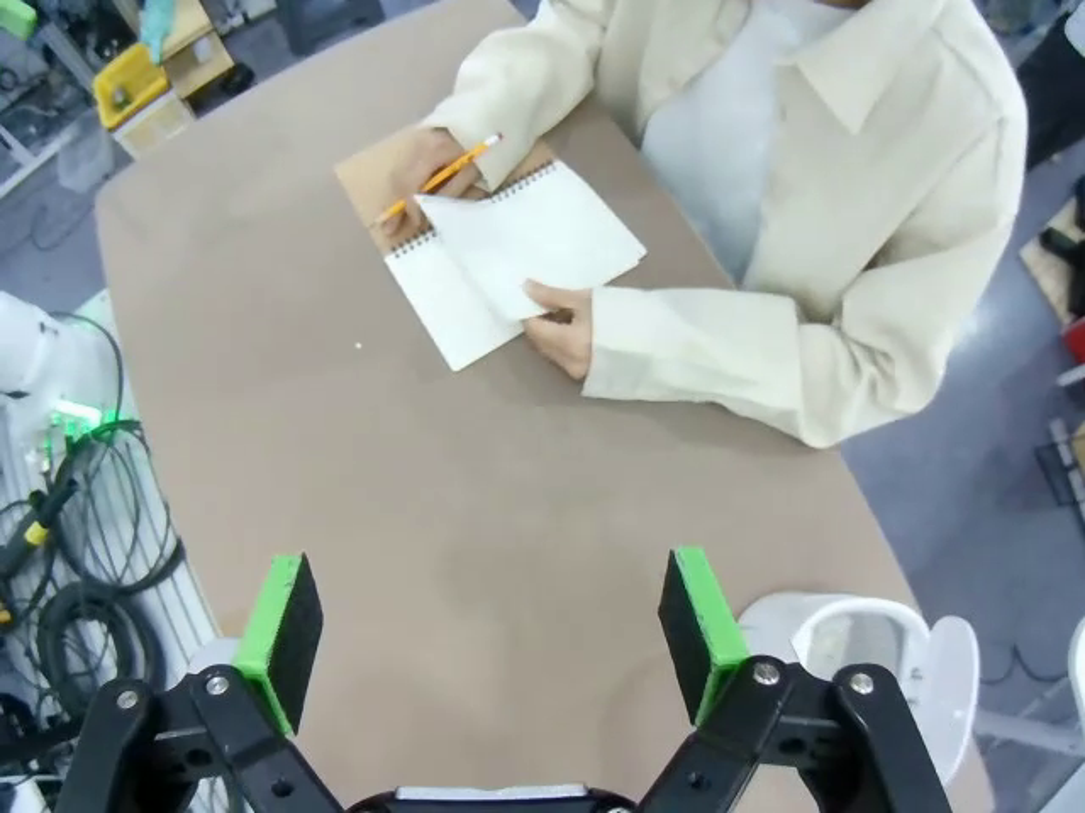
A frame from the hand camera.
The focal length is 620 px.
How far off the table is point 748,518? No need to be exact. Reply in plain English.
Its height is 0 in.
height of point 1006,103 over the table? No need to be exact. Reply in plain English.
Its height is 11 in.
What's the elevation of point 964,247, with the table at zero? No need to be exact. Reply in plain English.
Its height is 8 in.
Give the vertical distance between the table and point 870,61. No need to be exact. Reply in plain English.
It's 10 in up.
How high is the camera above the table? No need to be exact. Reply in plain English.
It's 21 in up.
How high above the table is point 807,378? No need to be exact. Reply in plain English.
Its height is 3 in.
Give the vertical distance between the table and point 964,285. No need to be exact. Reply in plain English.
It's 7 in up.
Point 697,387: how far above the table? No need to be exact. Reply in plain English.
It's 2 in up.
